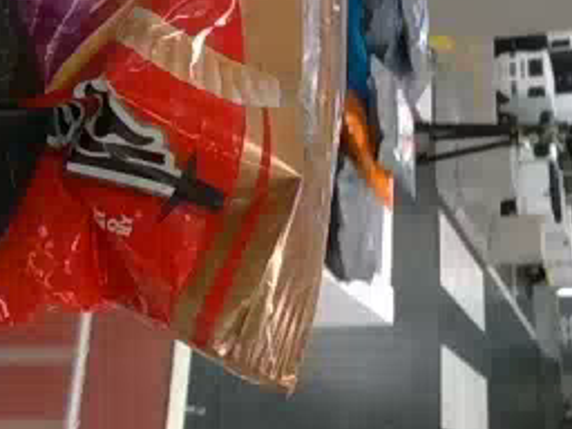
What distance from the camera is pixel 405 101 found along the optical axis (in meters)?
1.591

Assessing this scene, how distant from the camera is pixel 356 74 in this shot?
56.57 inches

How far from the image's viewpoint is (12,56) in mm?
159

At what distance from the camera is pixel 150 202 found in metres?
0.172

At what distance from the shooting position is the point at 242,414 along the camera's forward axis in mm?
2885

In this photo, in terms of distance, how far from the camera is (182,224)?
174 millimetres

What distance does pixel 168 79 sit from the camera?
6.55 inches

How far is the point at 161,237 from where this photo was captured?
0.174 meters

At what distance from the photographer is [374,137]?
1474 mm
